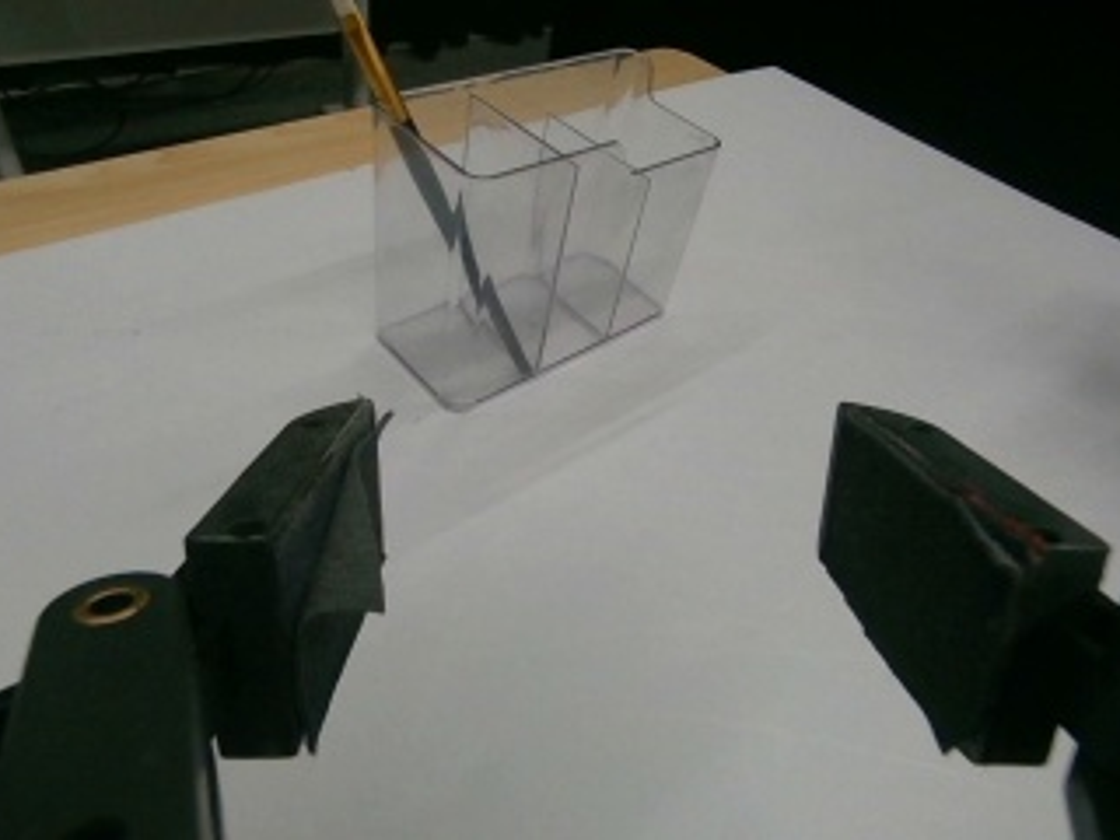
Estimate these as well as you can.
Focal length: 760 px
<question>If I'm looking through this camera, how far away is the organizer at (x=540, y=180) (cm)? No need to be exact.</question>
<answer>24</answer>
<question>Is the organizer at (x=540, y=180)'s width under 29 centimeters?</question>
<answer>Yes</answer>
